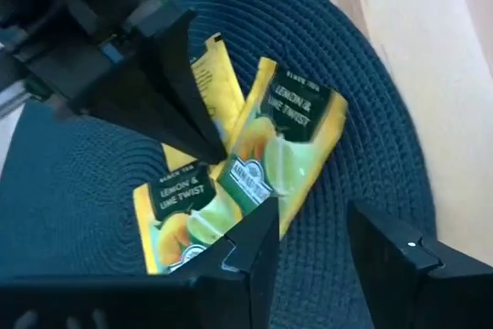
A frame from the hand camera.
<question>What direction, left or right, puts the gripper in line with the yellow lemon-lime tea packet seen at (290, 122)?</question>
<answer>Compared with the jaws, the yellow lemon-lime tea packet seen at (290, 122) is off to the left.</answer>
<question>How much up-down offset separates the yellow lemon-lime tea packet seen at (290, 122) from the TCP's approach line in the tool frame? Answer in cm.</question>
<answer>In the end effector frame, the vertical misalignment between the approach axis and the yellow lemon-lime tea packet seen at (290, 122) is 2.4 cm up.</answer>
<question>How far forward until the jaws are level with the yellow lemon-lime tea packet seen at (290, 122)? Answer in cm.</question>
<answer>Only counting the approach direction, the yellow lemon-lime tea packet seen at (290, 122) is forward of the fingertip plane by 4.5 cm.</answer>
